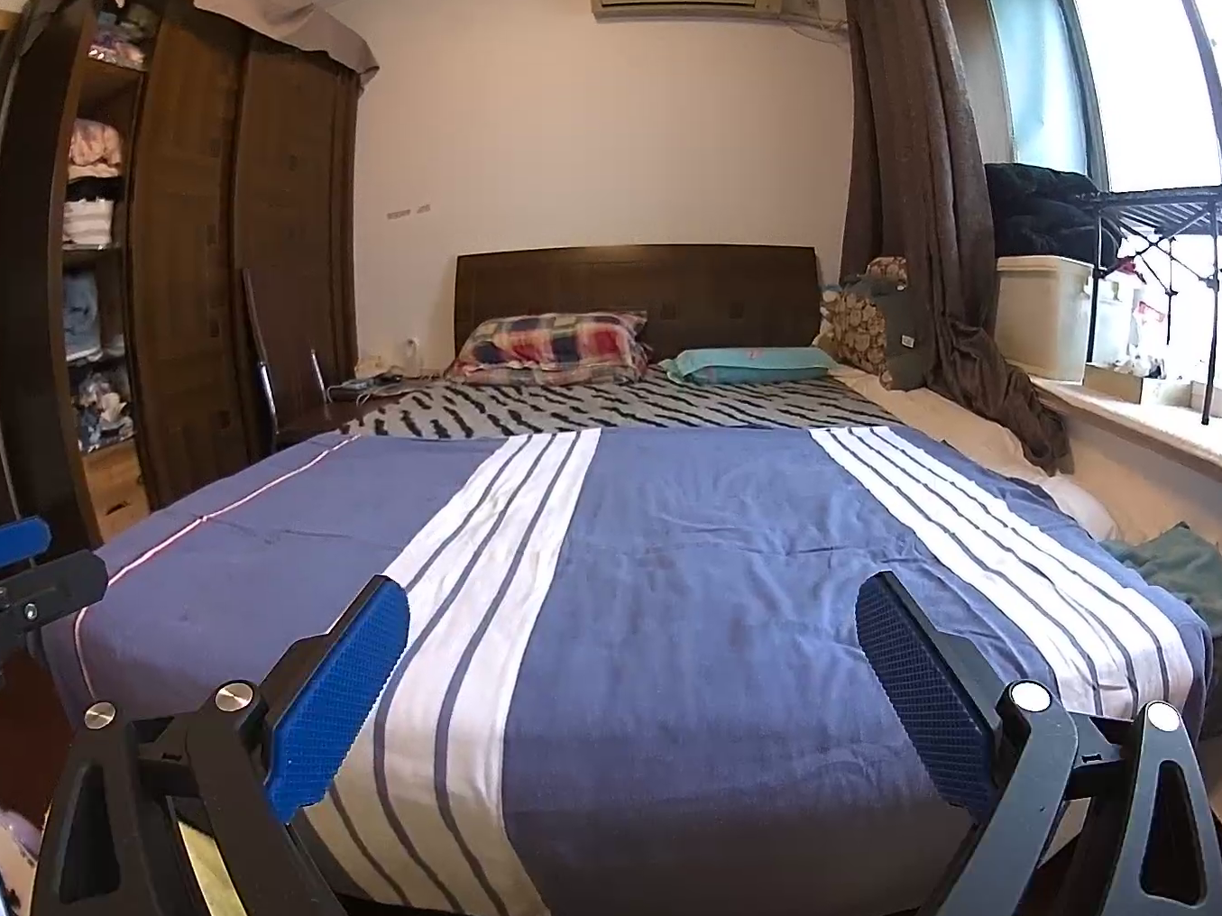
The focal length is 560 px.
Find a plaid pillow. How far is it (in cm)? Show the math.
Position in the image: (595, 345)
Endpoints: (460, 352), (640, 345)
Size in pixels = sqrt((640 - 460)^2 + (352 - 345)^2) = 180 px
Physical size: about 63.1 cm
Distance from the camera = focal length * physical size / size in pixels = 560 * 63.1 / 180 = 196.3 cm
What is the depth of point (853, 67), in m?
1.802
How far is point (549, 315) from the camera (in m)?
1.985
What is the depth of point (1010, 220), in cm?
118.5
